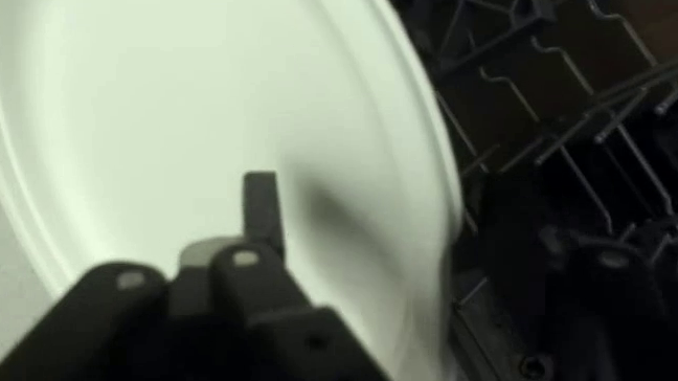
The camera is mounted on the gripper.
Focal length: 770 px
Quick one: the spot at (262, 139) nearer the lens than the spot at (374, 102)? Yes or no?
Answer: No
More than 40 cm between the camera and the spot at (132, 133)? Yes or no?
Answer: No
Distance between the spot at (324, 166) and the spot at (479, 232) please
Give it in cm. No need to be exact.
Answer: The estimated distance from the spot at (479, 232) to the spot at (324, 166) is 3 cm.
Which is the closer of the two, the spot at (324, 166) or the spot at (359, 20)?
Answer: Looking at the spot at (324, 166) and the spot at (359, 20), what sits nearer the lens is the spot at (359, 20).
dist the spot at (359, 20) to the spot at (96, 379) in cm? No need to be exact.
Answer: The vector from the spot at (359, 20) to the spot at (96, 379) has a length of 7 cm.
quick q: the spot at (479, 232) farther from cam than the spot at (96, 379)? Yes or no?
Answer: Yes
Distance, the spot at (132, 133) to the spot at (374, 102) in cm? No need to be exact.
Answer: Measured in 3D, the distance from the spot at (132, 133) to the spot at (374, 102) is 10 cm.
